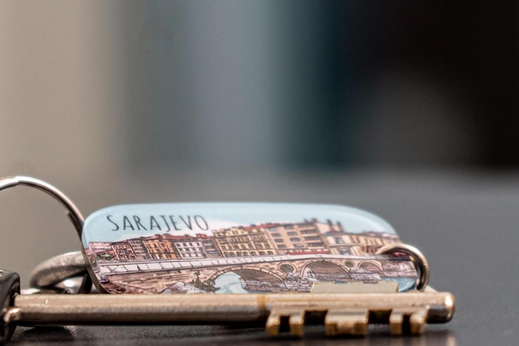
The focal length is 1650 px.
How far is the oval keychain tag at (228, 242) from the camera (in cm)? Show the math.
Endpoints: (87, 255), (410, 257)
Physical span ≈ 5.8 cm
Span in the image = sqrt((410 - 87)^2 + (257 - 255)^2) = 323 px
Distance from the camera = focal length * physical span / span in the image = 1650 * 5.8 / 323 = 29.6 cm
